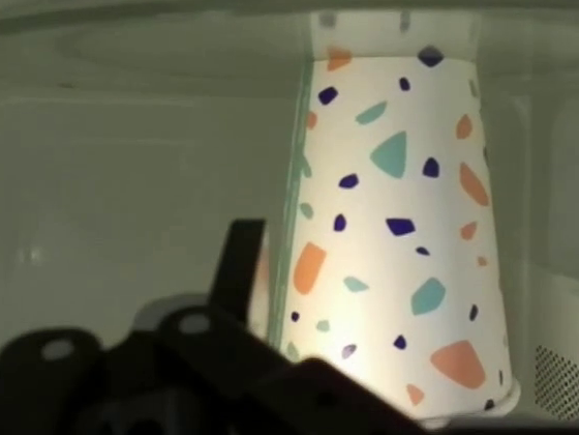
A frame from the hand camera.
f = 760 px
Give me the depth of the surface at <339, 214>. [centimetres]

approximately 22.9 centimetres

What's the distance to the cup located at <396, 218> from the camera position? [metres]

approximately 0.224 metres

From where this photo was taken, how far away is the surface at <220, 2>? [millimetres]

approximately 142 millimetres

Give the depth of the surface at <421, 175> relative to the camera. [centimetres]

approximately 22.5 centimetres

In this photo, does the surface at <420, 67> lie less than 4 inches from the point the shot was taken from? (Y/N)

N

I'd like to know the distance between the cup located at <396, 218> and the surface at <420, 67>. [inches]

approximately 1.8 inches

